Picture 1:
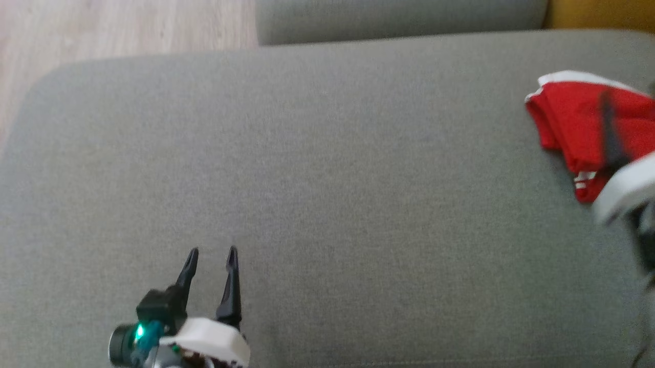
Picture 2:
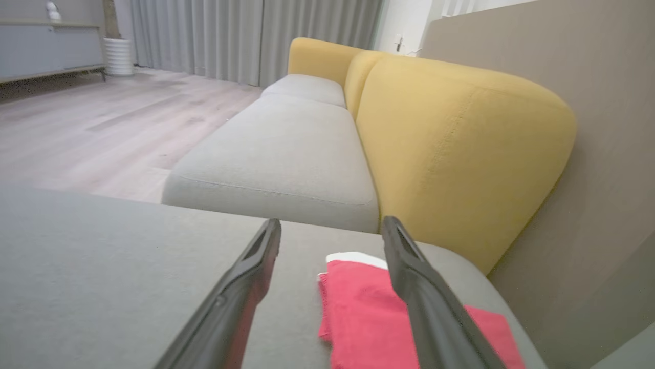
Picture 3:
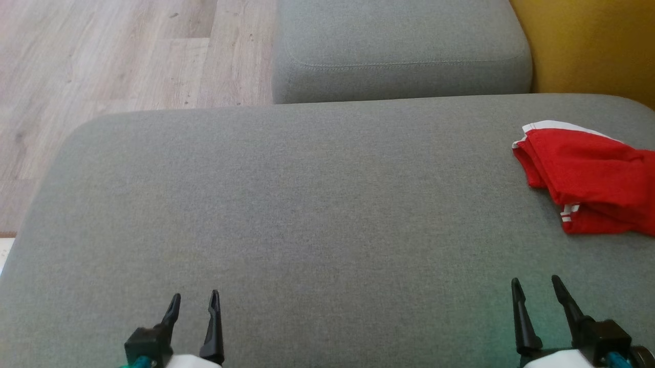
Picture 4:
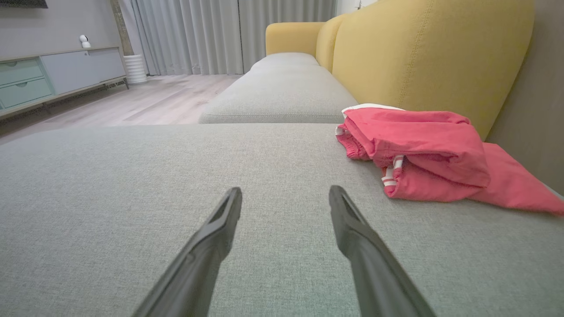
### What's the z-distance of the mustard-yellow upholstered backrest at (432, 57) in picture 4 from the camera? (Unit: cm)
51

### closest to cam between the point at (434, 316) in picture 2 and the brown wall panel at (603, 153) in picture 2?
point at (434, 316) in picture 2

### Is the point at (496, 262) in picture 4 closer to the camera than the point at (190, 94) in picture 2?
yep

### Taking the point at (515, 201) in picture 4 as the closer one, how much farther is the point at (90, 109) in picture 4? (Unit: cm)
181

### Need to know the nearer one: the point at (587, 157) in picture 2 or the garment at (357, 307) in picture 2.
garment at (357, 307) in picture 2

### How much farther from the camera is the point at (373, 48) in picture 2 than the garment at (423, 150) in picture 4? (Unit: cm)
300

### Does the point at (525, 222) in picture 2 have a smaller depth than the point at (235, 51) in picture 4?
yep

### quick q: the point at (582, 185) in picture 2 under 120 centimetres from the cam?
yep

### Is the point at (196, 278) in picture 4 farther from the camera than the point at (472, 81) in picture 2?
nope

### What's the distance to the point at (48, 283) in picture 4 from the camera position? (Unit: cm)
18

